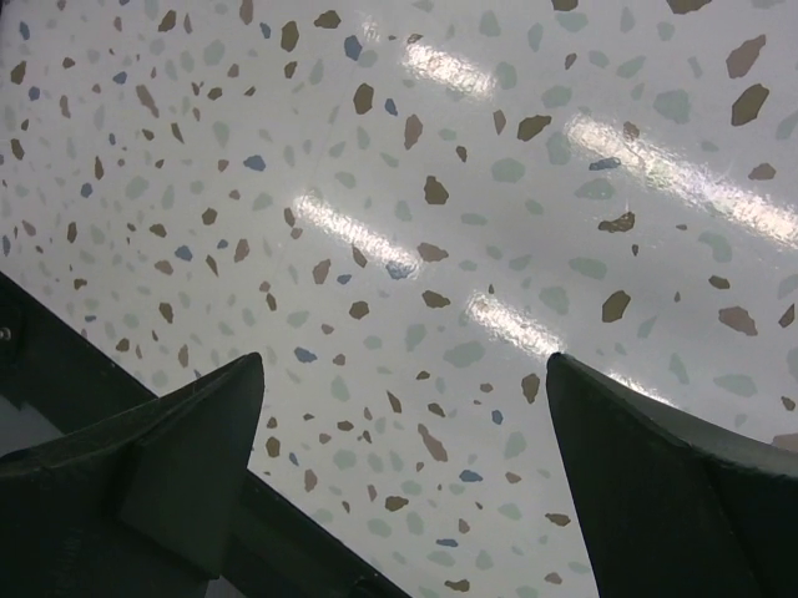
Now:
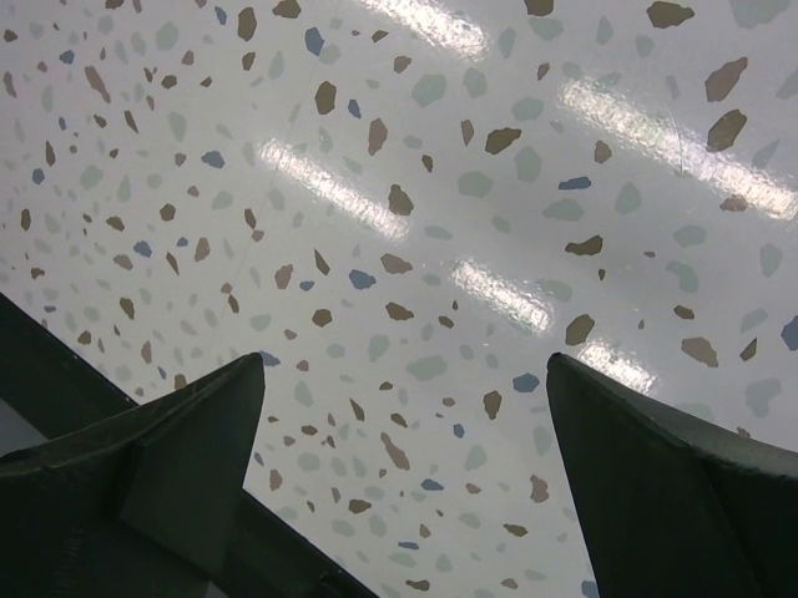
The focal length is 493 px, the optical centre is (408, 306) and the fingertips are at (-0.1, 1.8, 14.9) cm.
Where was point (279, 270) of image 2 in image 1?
[317, 266]
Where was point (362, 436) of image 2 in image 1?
[399, 429]
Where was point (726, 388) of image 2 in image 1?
[766, 356]
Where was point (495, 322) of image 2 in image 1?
[531, 303]
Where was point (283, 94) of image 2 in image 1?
[323, 97]
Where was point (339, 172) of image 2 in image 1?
[376, 167]
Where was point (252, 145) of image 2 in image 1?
[293, 147]
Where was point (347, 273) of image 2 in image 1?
[384, 264]
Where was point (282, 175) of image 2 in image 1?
[321, 173]
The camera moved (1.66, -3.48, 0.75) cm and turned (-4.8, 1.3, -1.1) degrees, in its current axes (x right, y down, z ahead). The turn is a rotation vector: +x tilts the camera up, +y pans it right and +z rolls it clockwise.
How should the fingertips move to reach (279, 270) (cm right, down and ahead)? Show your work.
In image 1: (317, 266)
Lens distortion: small
Corrected for the turn = (317, 266) rotated by (4.8, -1.3, 1.1) degrees = (306, 222)
Shift in y = 222 - 270 = -48 px
Pixels from centre = 222 - 306 = -84 px
Depth = (focal length * move down - pixels from centre * move ahead) / shift = (493 * (-3.48) - (-84) * 0.75) / (-48) = (-1715.64 - (-63)) / (-48) = -1652.64 / (-48) = 34.4 cm
Right of the camera = (x - centre x) * depth / focal length = (279 - 408) * 34.4 / 493 = -9.0 cm
Down from the camera = (y - centre y) * depth / focal length = (270 - 306) * 34.4 / 493 = -2.5 cm
Offset = (right, down, depth) - fingertips = (-9.0, -2.5, 34.4) - (-0.1, 1.8, 14.9) = (-8.9, -4.3, 19.5) cm
If I closed now, would that point be between the fingertips? no
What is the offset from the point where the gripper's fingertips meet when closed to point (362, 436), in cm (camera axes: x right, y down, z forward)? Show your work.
In image 1: (399, 429)
Lens distortion: small
Corrected for the turn = (399, 429) rotated by (4.8, -1.3, 1.1) degrees = (386, 386)
Shift in y = 386 - 436 = -50 px
Pixels from centre = 386 - 306 = 80 px
Depth = (focal length * move down - pixels from centre * move ahead) / shift = (493 * (-3.48) - 80 * 0.75) / (-50) = (-1715.64 - 60) / (-50) = -1775.64 / (-50) = 35.5 cm
Right of the camera = (x - centre x) * depth / focal length = (362 - 408) * 35.5 / 493 = -3.3 cm
Down from the camera = (y - centre y) * depth / focal length = (436 - 306) * 35.5 / 493 = 9.4 cm
Offset = (right, down, depth) - fingertips = (-3.3, 9.4, 35.5) - (-0.1, 1.8, 14.9) = (-3.2, 7.6, 20.6) cm
If I closed now, would that point be between the fingertips? no
